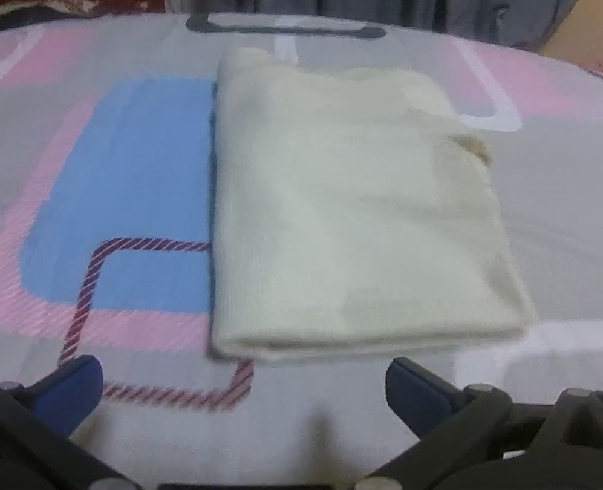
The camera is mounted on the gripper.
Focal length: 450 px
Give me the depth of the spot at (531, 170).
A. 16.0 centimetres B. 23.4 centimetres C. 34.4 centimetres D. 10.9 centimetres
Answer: C
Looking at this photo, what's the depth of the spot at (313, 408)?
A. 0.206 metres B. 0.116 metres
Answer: A
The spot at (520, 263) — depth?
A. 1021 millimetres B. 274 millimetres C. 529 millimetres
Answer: B
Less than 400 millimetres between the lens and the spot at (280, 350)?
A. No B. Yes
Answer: B
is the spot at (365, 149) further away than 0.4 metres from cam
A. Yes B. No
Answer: B
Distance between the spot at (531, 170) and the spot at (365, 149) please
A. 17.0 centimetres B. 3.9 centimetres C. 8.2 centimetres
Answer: A
